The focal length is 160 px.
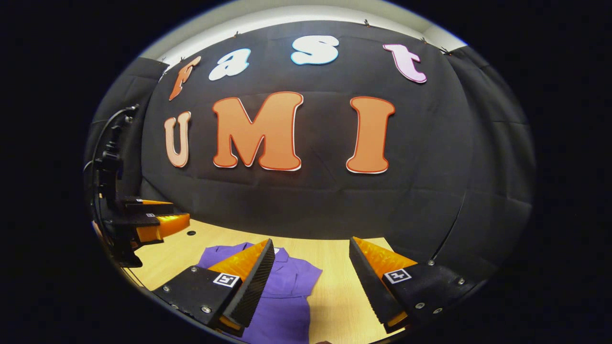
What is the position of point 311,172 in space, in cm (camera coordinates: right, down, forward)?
(1.5, -1.7, 53.8)

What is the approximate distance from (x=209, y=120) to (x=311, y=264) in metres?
0.757

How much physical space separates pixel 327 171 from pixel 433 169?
475mm

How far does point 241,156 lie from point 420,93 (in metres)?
0.769

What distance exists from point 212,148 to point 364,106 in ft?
1.962

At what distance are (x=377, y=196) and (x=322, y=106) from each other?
438 millimetres

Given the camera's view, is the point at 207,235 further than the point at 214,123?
Yes

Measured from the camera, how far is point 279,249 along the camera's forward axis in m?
0.562

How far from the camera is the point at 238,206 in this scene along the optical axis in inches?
24.62

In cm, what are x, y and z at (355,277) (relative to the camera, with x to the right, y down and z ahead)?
(16.8, 39.8, 40.2)

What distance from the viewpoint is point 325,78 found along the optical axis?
417mm

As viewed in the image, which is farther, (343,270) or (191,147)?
(191,147)

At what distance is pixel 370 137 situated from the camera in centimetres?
47.6

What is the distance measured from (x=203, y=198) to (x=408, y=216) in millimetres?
994

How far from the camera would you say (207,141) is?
521mm

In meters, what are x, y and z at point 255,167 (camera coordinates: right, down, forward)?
(-0.191, -0.038, 0.544)

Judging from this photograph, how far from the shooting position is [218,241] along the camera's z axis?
56.7 cm

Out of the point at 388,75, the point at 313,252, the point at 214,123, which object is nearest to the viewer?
the point at 388,75

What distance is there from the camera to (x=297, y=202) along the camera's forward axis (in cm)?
59.4

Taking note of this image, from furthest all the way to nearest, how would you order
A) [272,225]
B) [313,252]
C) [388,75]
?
[272,225] > [313,252] > [388,75]

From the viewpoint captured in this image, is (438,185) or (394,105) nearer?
(394,105)

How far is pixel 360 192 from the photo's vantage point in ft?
1.840

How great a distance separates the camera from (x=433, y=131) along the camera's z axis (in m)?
0.440
